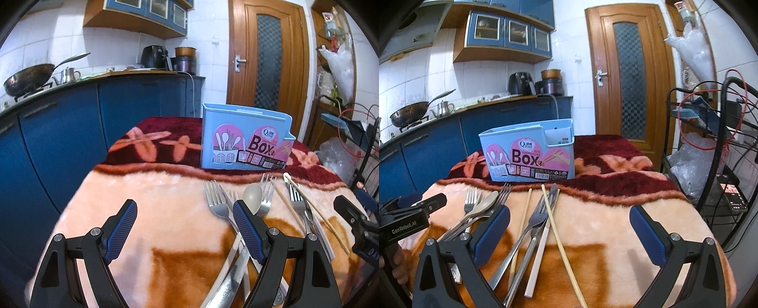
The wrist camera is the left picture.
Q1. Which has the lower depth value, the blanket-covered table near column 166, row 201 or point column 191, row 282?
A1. Point column 191, row 282.

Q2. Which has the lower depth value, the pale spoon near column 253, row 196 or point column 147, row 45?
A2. The pale spoon near column 253, row 196.

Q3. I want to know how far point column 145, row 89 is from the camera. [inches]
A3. 30.6 in.

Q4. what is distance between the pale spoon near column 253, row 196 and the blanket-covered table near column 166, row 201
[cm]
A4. 11.7 cm.

